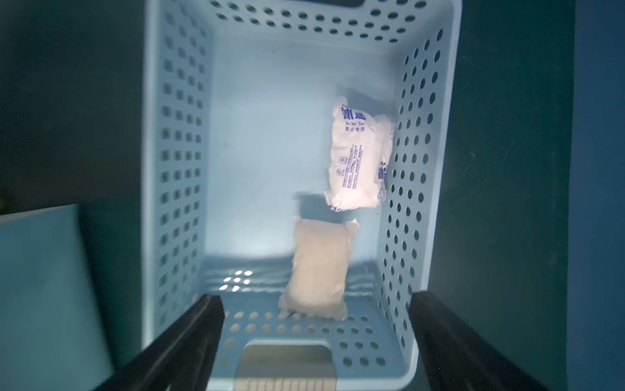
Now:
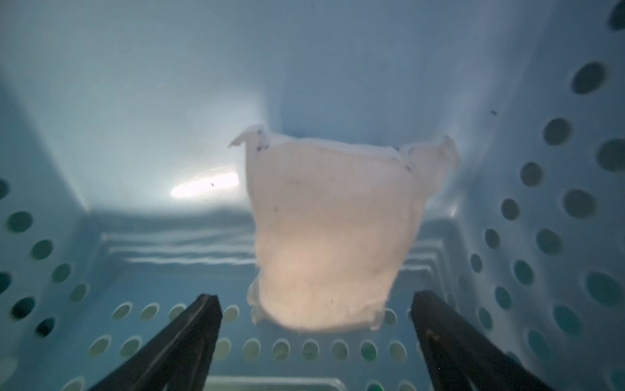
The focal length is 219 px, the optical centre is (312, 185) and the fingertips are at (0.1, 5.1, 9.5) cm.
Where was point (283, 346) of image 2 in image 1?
[297, 328]
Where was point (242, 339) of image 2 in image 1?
[275, 326]
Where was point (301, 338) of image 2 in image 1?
[307, 323]
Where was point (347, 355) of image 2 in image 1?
[329, 332]
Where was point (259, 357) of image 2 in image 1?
[285, 332]
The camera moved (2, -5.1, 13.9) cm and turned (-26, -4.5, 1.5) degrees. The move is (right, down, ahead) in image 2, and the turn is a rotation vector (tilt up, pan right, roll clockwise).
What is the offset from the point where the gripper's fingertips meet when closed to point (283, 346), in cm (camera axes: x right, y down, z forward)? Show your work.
Match in image 1: (297, 328)
Lens distortion: small
With the camera's turn undone = (297, 328) rotated by (26, 4.5, -1.5) degrees = (317, 212)
Shift in y = 212 - 346 = -134 px
Pixels from centre = 212 - 185 = 27 px
Depth = (focal length * move down - pixels from centre * move ahead) / shift = (219 * (-5.1) - 27 * 13.9) / (-134) = (-1116.9 - 375.3) / (-134) = -1492.2 / (-134) = 11.1 cm
Right of the camera: about -1.5 cm
Down from the camera: about 7.6 cm
From the fingertips = (right, down, depth) - fingertips = (-1.5, 7.6, 11.1) - (0.1, 5.1, 9.5) = (-1.6, 2.5, 1.6) cm
Is that point where the fingertips would close? no
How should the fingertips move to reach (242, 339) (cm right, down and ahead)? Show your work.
Match in image 1: (275, 326)
Lens distortion: small
With the camera's turn undone = (275, 326) rotated by (26, 4.5, -1.5) degrees = (299, 211)
Shift in y = 211 - 339 = -128 px
Pixels from centre = 211 - 185 = 26 px
Depth = (focal length * move down - pixels from centre * move ahead) / shift = (219 * (-5.1) - 26 * 13.9) / (-128) = (-1116.9 - 361.4) / (-128) = -1478.3 / (-128) = 11.5 cm
Right of the camera: about -3.7 cm
Down from the camera: about 7.5 cm
From the fingertips = (right, down, depth) - fingertips = (-3.7, 7.5, 11.5) - (0.1, 5.1, 9.5) = (-3.8, 2.4, 2.0) cm
Is that point where the fingertips would close? no
